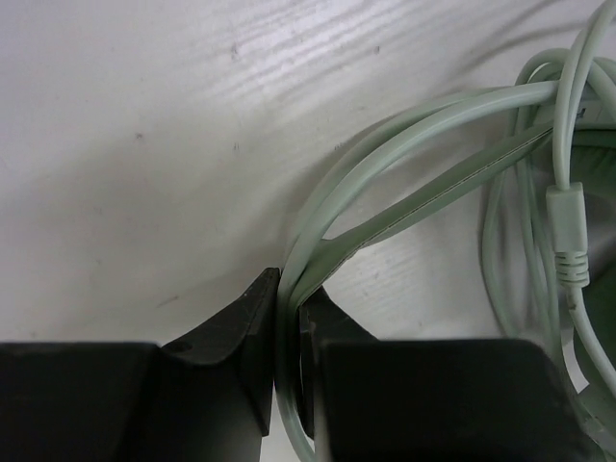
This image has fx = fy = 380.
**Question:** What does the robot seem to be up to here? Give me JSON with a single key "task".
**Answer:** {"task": "gripping or picking up what looks like a pair of headphones by the headband"}

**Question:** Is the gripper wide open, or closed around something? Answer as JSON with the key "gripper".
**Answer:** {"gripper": "closed around something"}

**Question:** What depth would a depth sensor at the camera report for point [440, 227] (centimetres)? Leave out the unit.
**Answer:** 16.9

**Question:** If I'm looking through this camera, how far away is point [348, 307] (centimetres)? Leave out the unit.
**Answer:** 17.1

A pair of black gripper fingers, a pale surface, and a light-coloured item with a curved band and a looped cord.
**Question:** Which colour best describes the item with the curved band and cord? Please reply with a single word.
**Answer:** Green

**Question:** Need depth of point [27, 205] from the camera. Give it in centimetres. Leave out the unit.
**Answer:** 13.2

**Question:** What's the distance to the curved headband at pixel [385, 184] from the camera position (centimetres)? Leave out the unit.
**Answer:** 15.7

